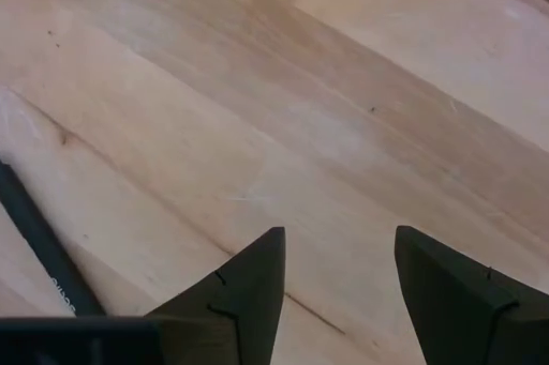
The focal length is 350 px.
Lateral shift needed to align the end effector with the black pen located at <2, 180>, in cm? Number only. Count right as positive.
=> -14.9
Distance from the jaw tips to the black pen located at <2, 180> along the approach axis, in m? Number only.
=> 0.048
